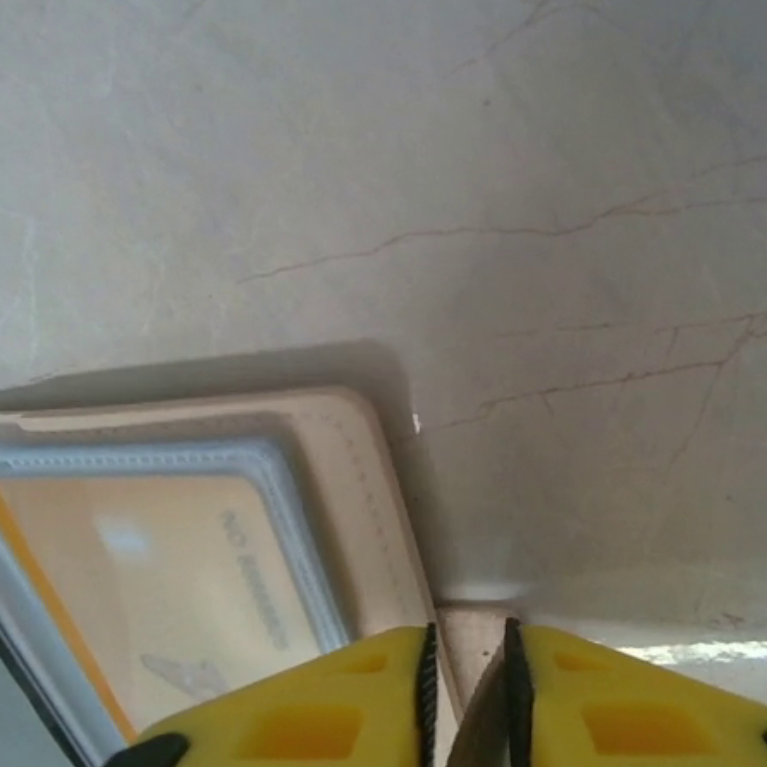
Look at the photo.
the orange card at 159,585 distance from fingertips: 54 mm
